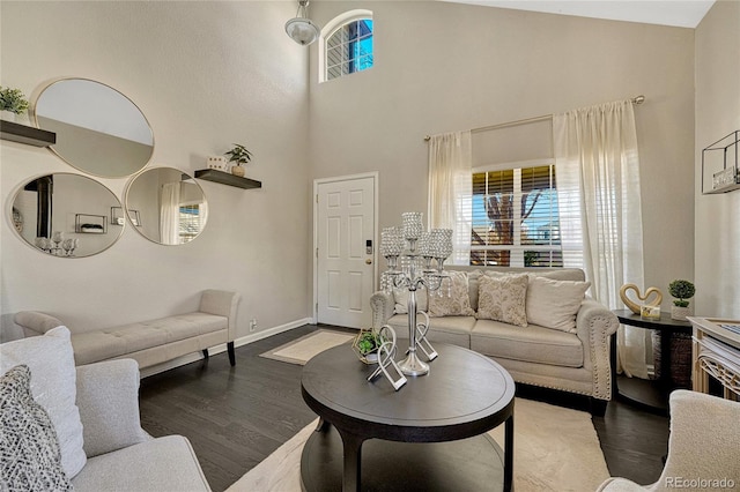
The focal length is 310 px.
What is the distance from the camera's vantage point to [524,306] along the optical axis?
262 cm

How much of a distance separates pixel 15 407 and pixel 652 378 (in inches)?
152

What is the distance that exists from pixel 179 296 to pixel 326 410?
2.45 m

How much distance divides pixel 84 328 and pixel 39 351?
6.33ft

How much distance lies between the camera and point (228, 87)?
353 centimetres

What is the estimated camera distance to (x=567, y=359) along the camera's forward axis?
7.16ft

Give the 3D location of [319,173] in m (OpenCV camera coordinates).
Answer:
(-0.74, -1.06, 4.60)

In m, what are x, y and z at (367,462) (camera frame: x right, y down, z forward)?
(-0.01, 1.05, 1.51)

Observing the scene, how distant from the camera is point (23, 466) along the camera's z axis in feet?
2.07

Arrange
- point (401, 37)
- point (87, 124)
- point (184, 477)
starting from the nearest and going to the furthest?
point (184, 477) → point (87, 124) → point (401, 37)

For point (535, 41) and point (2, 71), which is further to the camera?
point (535, 41)

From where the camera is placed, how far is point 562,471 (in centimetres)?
157

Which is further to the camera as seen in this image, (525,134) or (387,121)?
(387,121)

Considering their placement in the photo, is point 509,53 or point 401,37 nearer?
point 509,53

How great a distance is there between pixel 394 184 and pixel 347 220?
835mm

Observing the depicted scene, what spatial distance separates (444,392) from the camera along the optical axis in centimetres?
138

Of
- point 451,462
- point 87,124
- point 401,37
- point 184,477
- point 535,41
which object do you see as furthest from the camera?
point 401,37

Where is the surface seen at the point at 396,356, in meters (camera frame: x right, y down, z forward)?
(0.15, 0.64, 1.82)

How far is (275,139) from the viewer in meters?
4.12

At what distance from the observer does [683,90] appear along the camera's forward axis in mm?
2703

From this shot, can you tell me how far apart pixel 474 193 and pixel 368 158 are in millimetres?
1506

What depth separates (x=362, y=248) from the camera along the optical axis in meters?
4.25

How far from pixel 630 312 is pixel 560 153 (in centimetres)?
160
